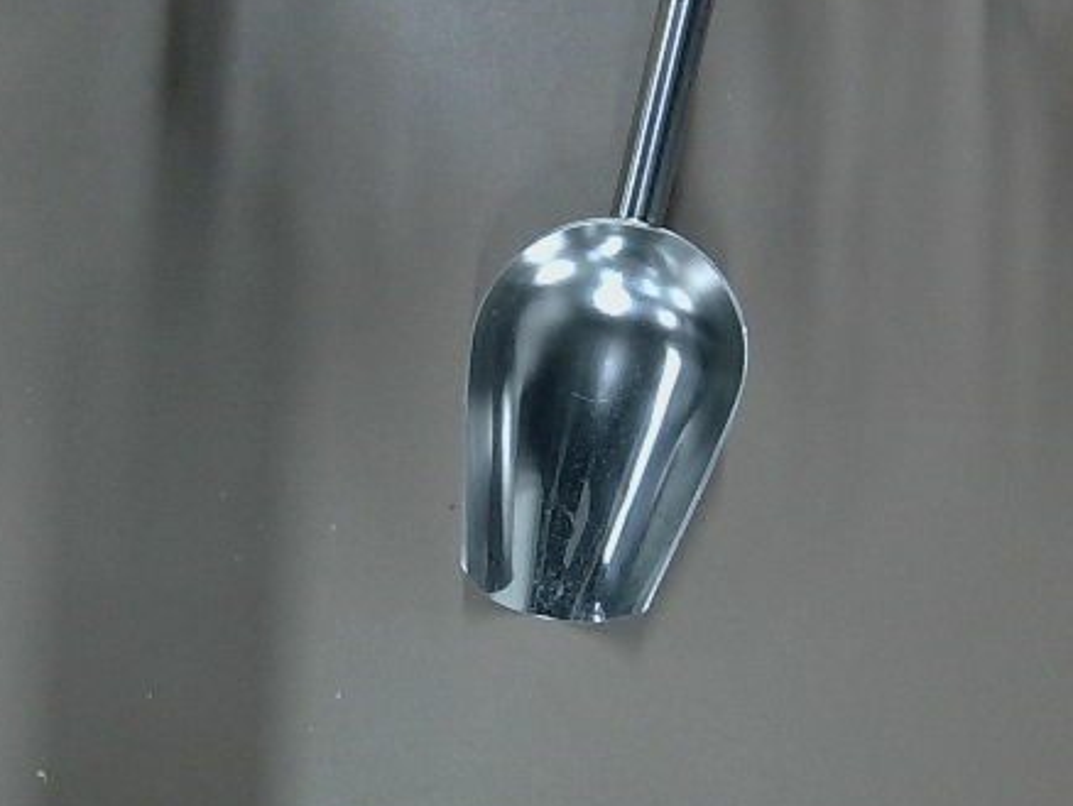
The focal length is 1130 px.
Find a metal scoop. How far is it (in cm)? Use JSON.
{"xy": [608, 346], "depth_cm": 40.8}
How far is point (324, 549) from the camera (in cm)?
43.2
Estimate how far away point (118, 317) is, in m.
0.432
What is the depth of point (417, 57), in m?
0.439
